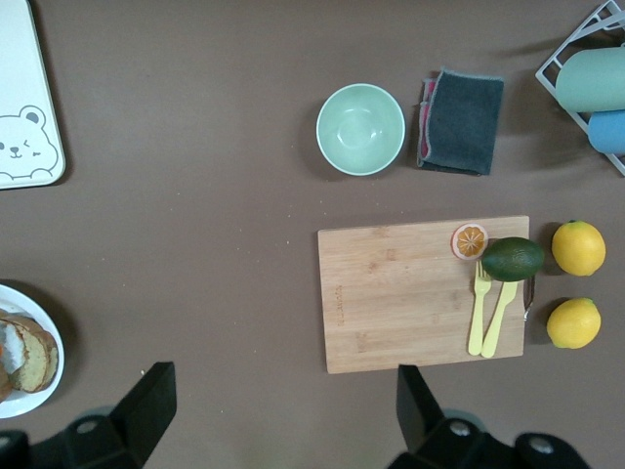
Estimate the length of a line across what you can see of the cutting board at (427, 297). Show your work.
True size ≈ 23.8 cm
Edge pixels: (422, 222), (433, 364)
Apparent size = √((433 - 422)² + (364 - 222)²) = 142 px
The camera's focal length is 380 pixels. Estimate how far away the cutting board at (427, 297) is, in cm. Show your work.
Depth = focal length · true size / apparent size = 380 · 23.8 / 142 = 63.7 cm
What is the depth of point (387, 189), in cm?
57.7
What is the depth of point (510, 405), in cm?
65.6
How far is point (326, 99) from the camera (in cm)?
54.9
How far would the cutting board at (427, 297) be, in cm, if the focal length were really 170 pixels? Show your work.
Depth = focal length · true size / apparent size = 170 · 23.8 / 142 = 28.5 cm
